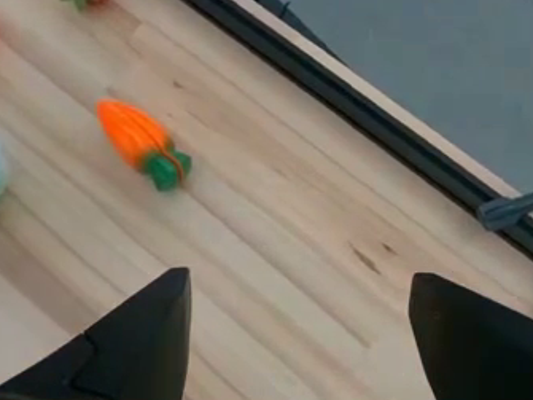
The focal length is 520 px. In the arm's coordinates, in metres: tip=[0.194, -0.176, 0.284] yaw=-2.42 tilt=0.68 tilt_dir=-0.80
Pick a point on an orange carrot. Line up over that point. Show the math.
Orange carrot: pixel (139, 137)
Spot straight below the gripper: (276, 354)
Gap right in the image ≈ -0.103 m
Gap up in the image ≈ 0.157 m
Image right, in the arm's axes = (cos(yaw), sin(yaw)) = (cos(-2.42), sin(-2.42)) = (-0.751, -0.661)
Image up, in the arm's axes = (-sin(yaw), cos(yaw)) = (0.661, -0.751)
Move = gap right · image right + gap up · image up = -0.103 · (-0.751, -0.661) + 0.157 · (0.661, -0.751) = (0.181, -0.050) m
New position = tip + move = (0.194, -0.176) + (0.181, -0.050) = (0.375, -0.226) m
Length of the move = √(0.181² + (-0.050)²) = 0.188 m
Lined up before the move (within 0.02 m)? 0.188 ≥ 0.02, so no
